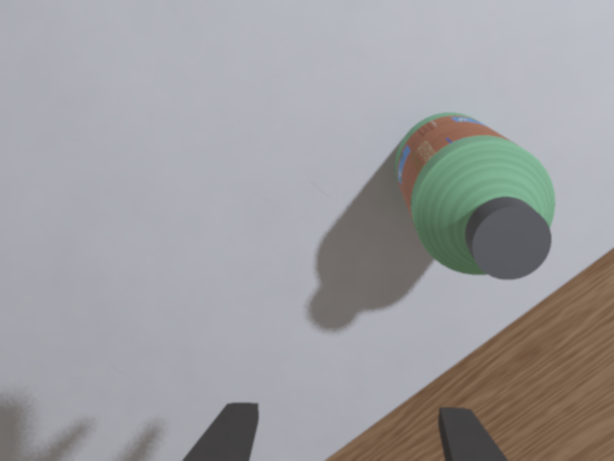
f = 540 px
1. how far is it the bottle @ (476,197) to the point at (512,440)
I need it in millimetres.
My estimate is 1359mm.
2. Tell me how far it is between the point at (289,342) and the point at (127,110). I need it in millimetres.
I'd say 182mm.
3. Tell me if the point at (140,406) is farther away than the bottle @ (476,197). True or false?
true
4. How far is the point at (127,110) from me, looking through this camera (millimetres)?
The depth is 328mm.
